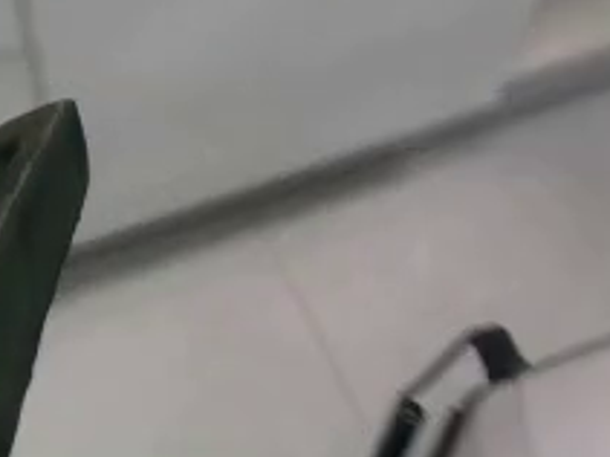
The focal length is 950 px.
Of the point at (238, 148) and the point at (452, 186), the camera is farther from the point at (452, 186).
From the lens, the point at (203, 443) is about 0.758 m away.
Seen from the camera, the point at (221, 328) lies at a depth of 0.808 m.
From the camera, the point at (310, 232) is more distant than the point at (247, 30) by 0.252 m.
A string stretched from the point at (221, 328) to the point at (238, 148) would measure 0.171 m.
The direct distance between the point at (111, 76) and the point at (203, 443) works out to 0.312 m.
Along the camera's viewing axis, the point at (111, 76) is 0.593 m out.
